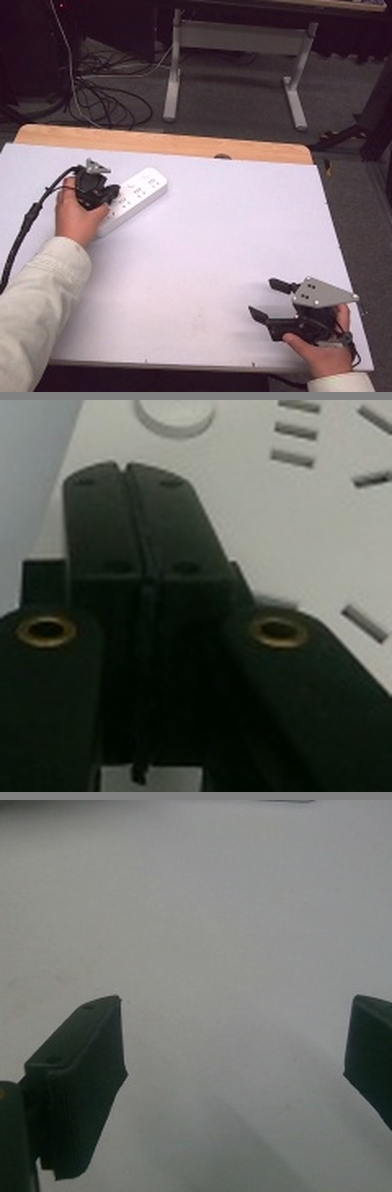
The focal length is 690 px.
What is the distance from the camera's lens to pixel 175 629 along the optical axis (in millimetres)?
81

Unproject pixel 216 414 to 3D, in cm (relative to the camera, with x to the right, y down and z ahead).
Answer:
(0.3, -3.3, 12.6)

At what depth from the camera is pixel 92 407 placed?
122 mm

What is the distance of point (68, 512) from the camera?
9.2cm

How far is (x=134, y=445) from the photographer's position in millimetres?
120

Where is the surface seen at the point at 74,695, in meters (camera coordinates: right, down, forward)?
(-0.012, 0.009, 0.065)

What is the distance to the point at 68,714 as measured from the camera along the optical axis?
0.205ft

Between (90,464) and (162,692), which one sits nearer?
(162,692)

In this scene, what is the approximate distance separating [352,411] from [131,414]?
41 mm

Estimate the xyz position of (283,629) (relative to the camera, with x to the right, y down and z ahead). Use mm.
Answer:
(9, 4, 81)

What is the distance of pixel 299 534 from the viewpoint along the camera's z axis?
11.7 cm

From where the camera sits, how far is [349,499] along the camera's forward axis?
0.122m

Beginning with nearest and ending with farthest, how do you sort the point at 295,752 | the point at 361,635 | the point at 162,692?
the point at 295,752, the point at 162,692, the point at 361,635

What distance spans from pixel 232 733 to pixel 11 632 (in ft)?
0.086

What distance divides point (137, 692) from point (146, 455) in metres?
0.052

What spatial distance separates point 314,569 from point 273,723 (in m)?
0.052

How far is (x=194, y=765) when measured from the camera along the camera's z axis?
86mm

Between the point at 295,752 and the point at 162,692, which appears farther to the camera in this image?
the point at 162,692

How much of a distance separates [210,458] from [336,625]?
0.117 feet

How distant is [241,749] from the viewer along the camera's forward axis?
0.074m

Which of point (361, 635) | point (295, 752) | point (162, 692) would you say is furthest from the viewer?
point (361, 635)
